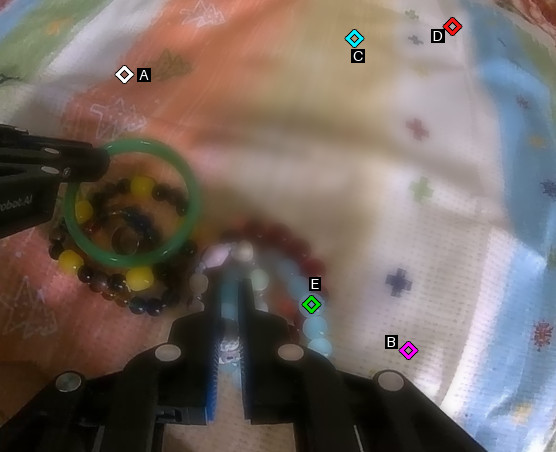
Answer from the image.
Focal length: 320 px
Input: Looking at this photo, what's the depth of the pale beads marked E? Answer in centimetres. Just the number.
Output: 14.7
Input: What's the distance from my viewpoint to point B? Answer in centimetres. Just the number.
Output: 15.4
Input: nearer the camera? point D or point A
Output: point A
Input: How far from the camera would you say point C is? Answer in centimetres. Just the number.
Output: 23.2
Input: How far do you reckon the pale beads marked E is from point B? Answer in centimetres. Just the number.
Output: 6.4
